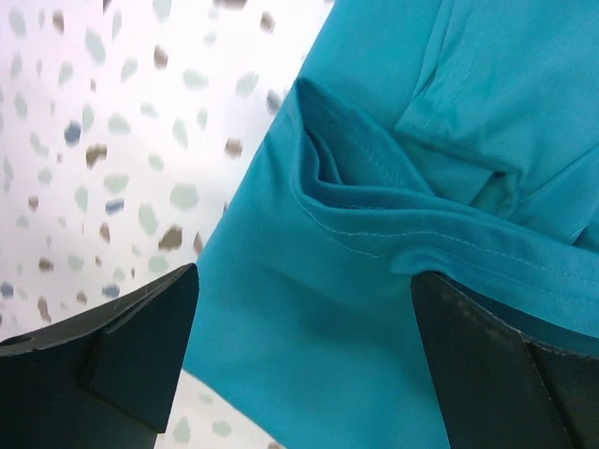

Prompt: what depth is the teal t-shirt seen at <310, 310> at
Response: 17.0 centimetres.

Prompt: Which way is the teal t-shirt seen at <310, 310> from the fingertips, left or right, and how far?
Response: Right 0.3 centimetres.

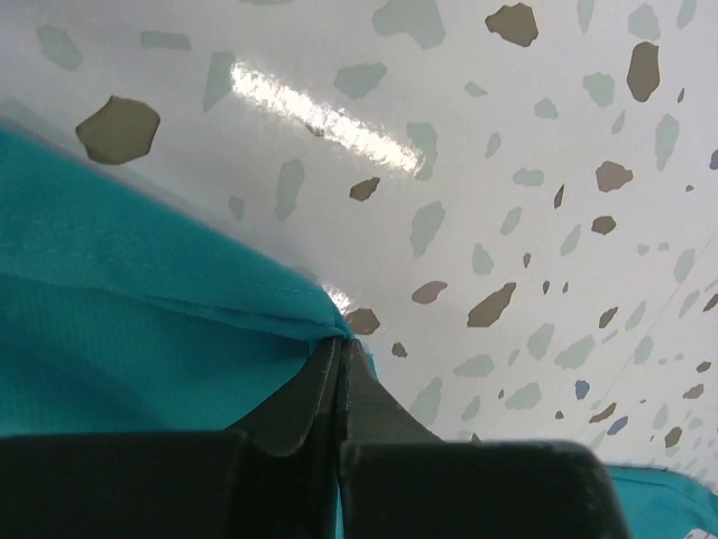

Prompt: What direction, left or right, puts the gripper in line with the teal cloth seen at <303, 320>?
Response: Left.

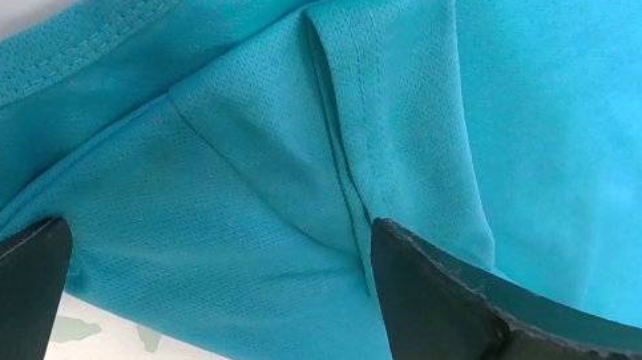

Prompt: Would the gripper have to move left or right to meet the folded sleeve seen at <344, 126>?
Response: Right.

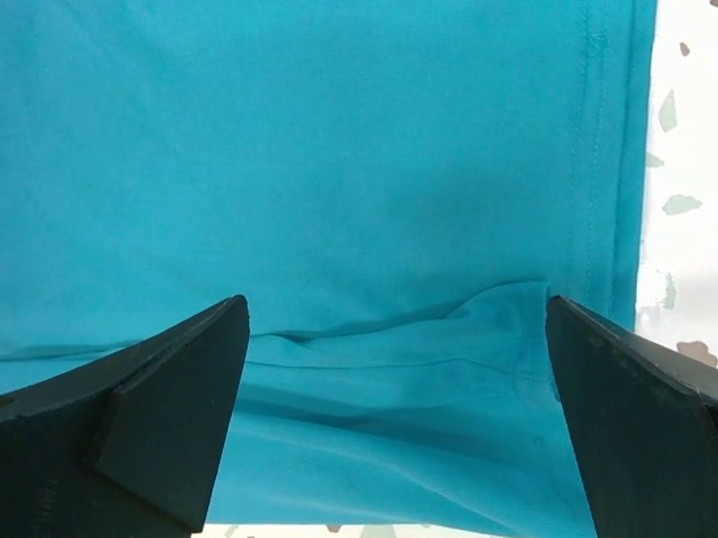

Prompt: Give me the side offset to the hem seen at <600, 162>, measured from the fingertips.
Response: Right 8.0 centimetres.

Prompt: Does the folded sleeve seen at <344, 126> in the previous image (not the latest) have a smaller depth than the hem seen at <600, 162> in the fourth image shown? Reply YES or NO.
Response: YES.

